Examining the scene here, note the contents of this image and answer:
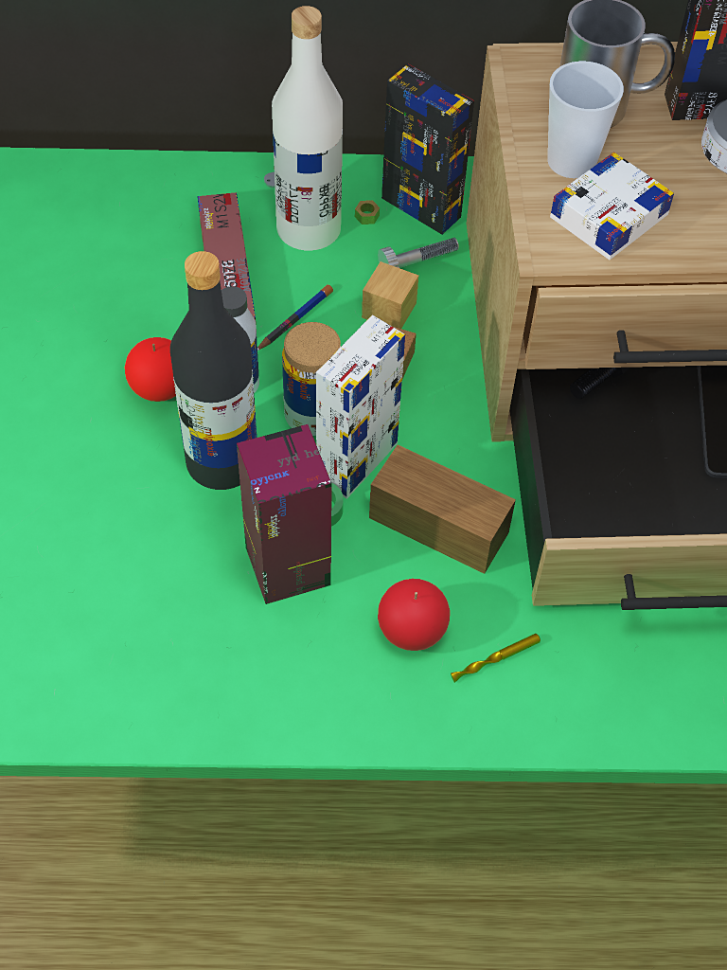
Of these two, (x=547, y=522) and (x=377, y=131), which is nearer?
(x=547, y=522)

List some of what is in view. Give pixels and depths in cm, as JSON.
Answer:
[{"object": "bottle", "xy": [212, 379], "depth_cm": 131.9}]

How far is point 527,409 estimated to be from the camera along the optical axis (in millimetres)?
1413

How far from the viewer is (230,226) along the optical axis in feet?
5.338

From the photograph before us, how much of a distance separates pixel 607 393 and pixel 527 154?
0.287 metres

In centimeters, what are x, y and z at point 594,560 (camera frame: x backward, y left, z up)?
(-132.1, -21.4, -7.0)

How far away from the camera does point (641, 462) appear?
1486 millimetres

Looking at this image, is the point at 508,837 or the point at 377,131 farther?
the point at 508,837

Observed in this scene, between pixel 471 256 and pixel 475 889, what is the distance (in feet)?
3.082

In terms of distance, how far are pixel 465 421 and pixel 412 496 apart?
0.540ft

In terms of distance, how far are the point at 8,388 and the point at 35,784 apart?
809 millimetres

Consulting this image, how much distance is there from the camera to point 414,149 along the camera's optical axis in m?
1.606

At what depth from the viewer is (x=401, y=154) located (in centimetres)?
162.8

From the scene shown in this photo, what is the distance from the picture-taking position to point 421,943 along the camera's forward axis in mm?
2007

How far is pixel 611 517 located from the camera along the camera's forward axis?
4.748 feet

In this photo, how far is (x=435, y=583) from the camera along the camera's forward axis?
1418 millimetres

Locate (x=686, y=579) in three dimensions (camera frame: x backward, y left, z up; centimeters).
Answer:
(-136.0, -30.9, -9.0)

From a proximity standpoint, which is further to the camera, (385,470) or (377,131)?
(377,131)
